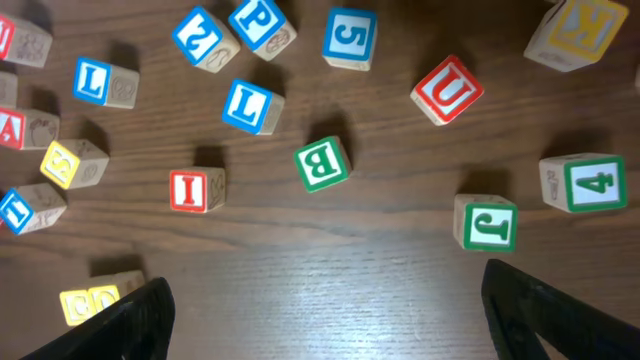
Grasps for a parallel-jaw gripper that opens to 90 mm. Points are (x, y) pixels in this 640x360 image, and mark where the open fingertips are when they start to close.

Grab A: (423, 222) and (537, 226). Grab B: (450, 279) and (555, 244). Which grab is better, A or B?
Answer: A

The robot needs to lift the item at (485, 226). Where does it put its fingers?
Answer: [[438, 216], [520, 220]]

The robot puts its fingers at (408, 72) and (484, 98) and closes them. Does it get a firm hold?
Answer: Yes

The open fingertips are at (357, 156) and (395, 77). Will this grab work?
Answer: No

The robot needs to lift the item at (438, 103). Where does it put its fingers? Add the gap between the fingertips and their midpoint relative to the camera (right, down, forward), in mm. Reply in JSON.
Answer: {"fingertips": [[411, 123], [473, 65]], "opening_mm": 53, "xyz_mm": [83, -56, 216]}

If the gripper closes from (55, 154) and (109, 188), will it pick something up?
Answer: Yes

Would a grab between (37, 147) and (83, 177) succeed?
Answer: No

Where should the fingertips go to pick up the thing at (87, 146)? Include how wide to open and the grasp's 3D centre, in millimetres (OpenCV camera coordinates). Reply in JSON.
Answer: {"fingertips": [[75, 199], [98, 124]], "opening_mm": 72, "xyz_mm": [-199, -13, 278]}

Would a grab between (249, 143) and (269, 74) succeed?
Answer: Yes

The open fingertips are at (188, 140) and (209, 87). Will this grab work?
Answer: No

